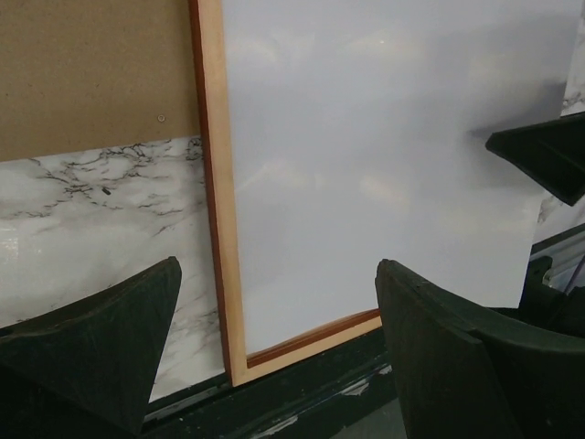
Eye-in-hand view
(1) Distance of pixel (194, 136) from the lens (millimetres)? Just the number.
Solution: 248
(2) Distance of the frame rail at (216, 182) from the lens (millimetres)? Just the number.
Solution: 242
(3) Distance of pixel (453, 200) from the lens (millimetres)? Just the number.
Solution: 403
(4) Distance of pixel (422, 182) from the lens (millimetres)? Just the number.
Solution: 371
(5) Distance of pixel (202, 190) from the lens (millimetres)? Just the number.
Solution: 262
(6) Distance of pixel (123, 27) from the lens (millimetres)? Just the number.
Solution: 207
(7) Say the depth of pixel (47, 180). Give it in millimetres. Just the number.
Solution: 213
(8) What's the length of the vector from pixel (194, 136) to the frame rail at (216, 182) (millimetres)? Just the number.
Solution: 37
